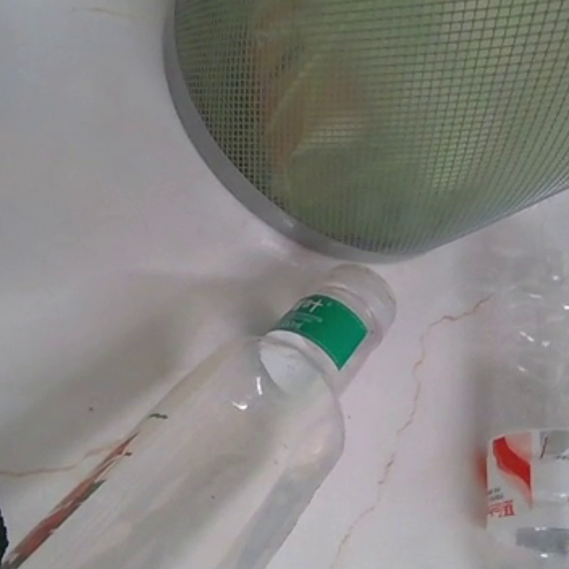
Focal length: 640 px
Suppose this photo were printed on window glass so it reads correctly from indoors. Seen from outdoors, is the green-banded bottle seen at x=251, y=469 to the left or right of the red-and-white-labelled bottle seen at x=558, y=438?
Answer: Right
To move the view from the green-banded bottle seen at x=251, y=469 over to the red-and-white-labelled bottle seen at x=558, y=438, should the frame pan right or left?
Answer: Right
